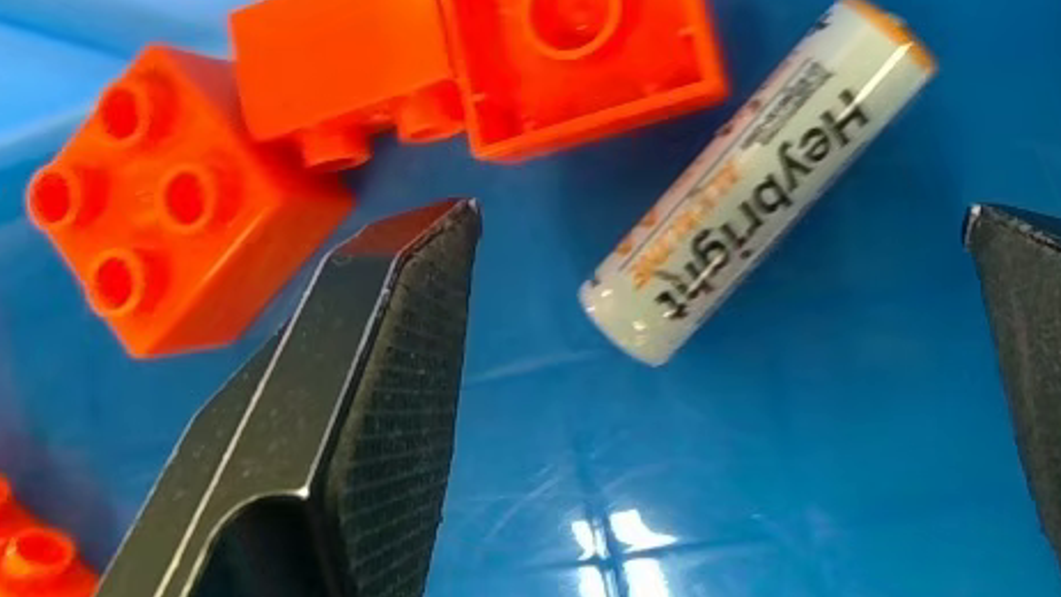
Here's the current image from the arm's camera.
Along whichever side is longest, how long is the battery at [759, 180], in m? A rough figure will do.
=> Around 0.05 metres.
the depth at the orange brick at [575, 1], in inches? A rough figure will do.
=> Around 4 inches.
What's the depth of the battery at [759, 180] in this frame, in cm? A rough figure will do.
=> Around 11 centimetres.
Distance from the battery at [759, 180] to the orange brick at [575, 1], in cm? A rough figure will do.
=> Around 3 centimetres.
